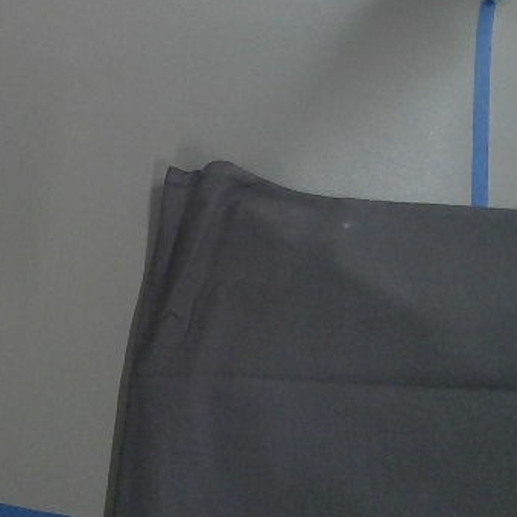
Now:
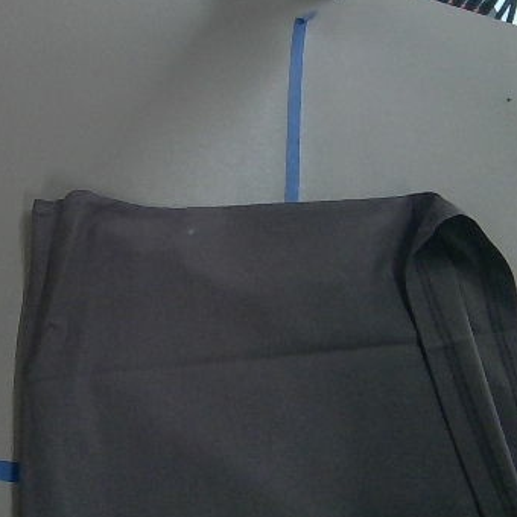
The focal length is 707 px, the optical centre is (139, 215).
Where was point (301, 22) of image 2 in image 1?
[490, 3]
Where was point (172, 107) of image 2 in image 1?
[335, 105]
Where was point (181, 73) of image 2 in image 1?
[346, 65]
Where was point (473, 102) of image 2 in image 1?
out of view
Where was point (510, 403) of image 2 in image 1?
out of view
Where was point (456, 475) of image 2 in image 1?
out of view
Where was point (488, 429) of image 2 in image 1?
out of view
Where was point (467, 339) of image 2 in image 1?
out of view
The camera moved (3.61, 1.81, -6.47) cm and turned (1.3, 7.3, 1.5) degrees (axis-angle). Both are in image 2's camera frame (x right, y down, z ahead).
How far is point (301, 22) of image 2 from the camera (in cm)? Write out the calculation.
Match in image 1: (490, 3)
Lens distortion: small
Without the rotation = (490, 3) rotated by (-1.3, -7.3, -1.5) degrees = (377, 23)
Shift in x = 377 - 301 = 76 px
Pixels from centre = 377 - 139 = 238 px
Depth = (focal length × move right - pixels from centre × move ahead) / shift = (707 × 3.61 - 238 × (-6.47)) / 76 = (2552.27 - (-1539.86)) / 76 = 4092.13 / 76 = 53.8 cm
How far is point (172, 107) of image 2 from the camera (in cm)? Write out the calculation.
Match in image 1: (335, 105)
Lens distortion: small
Without the rotation = (335, 105) rotated by (-1.3, -7.3, -1.5) degrees = (238, 120)
Shift in x = 238 - 172 = 66 px
Pixels from centre = 238 - 139 = 99 px
Depth = (focal length × move right - pixels from centre × move ahead) / shift = (707 × 3.61 - 99 × (-6.47)) / 66 = (2552.27 - (-640.53)) / 66 = 3192.8 / 66 = 48.4 cm
